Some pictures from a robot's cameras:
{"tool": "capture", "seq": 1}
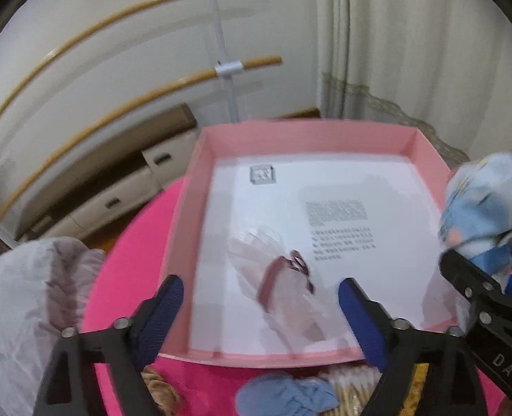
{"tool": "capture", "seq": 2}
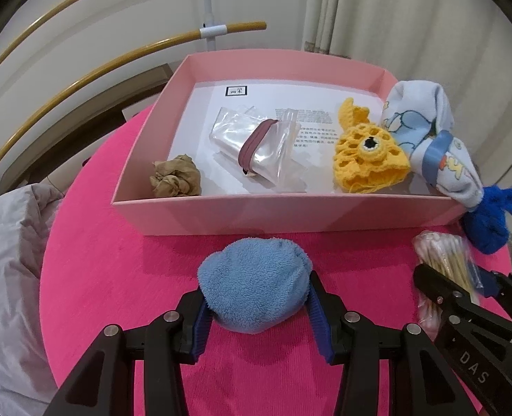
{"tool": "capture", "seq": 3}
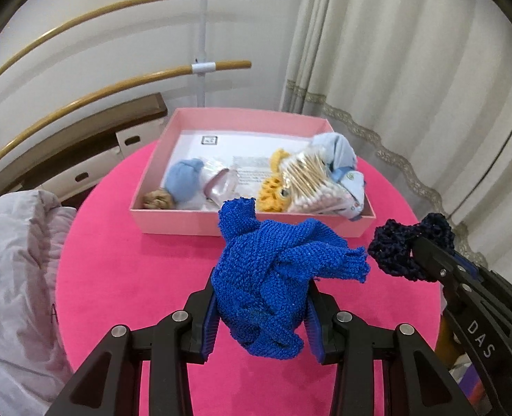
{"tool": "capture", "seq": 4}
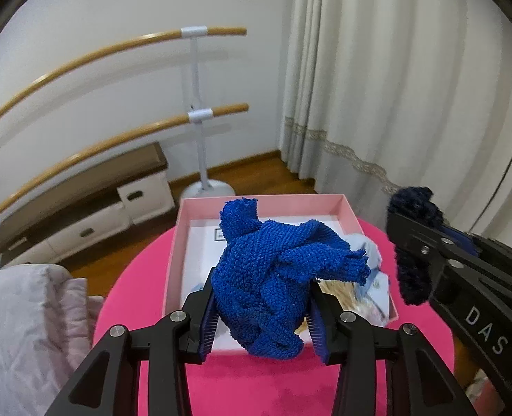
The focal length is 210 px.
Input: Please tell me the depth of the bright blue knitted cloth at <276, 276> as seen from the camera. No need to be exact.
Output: 89 mm
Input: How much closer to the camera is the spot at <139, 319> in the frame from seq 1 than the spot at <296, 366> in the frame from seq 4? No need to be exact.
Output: 132 mm
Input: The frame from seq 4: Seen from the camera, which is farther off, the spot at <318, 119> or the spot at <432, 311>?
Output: The spot at <318, 119>
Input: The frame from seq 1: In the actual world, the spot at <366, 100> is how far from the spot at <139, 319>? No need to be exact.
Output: 1194 mm
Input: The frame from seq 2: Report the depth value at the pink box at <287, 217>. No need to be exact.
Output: 132 mm
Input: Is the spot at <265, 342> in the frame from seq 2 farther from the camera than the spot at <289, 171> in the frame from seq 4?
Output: Nope
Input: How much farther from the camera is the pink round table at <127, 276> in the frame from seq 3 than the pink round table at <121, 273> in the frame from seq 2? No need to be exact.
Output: 121 mm
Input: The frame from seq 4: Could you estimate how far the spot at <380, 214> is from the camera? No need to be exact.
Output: 1089 mm
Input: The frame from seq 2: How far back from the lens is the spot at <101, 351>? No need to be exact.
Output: 49 mm
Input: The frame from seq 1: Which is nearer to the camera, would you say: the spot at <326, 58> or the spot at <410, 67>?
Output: The spot at <410, 67>
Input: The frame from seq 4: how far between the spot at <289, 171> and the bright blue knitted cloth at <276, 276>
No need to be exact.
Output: 1534 mm
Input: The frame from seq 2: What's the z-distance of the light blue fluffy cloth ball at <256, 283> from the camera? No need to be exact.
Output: 88 mm
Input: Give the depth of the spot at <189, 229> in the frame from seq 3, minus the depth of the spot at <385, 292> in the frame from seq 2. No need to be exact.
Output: 167 mm
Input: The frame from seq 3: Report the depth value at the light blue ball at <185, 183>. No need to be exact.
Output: 315 mm
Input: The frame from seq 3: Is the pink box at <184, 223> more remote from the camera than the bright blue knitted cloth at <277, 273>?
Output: Yep
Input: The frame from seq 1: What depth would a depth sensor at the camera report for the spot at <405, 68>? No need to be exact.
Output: 617 mm
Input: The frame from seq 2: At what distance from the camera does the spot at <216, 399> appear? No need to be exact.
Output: 90 mm
